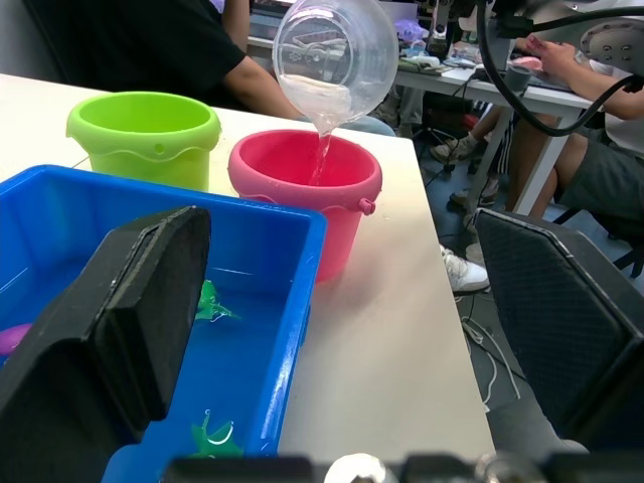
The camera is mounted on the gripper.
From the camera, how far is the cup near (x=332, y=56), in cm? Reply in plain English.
The depth of the cup near (x=332, y=56) is 29.8 centimetres.
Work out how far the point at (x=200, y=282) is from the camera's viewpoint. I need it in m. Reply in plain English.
The point at (x=200, y=282) sits 0.092 metres from the camera.
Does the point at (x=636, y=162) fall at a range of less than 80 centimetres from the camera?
nope
